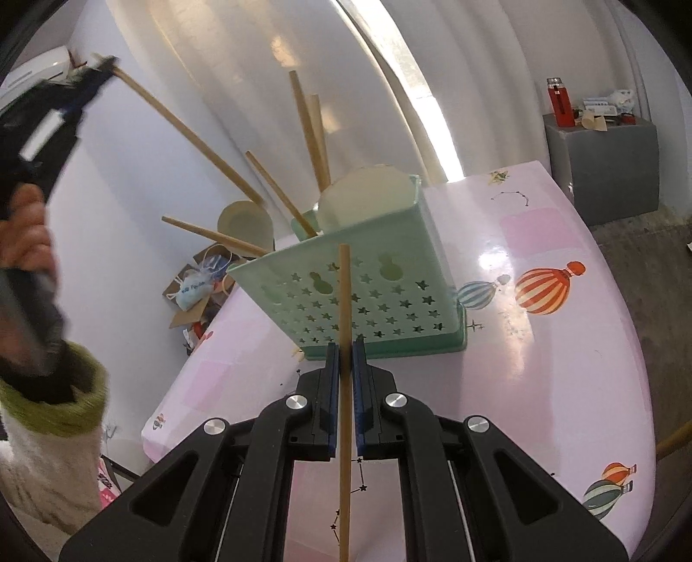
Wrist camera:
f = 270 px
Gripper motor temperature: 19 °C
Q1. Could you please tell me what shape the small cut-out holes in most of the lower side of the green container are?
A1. Mostly small stars

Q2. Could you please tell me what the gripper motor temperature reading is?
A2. The gripper motor temperature reading is 19 °C.

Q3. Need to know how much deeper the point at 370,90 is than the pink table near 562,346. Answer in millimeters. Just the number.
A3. 669

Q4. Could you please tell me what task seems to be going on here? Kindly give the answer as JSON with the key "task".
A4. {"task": "handling long wooden-handled utensils around a holder on a table with grippers"}

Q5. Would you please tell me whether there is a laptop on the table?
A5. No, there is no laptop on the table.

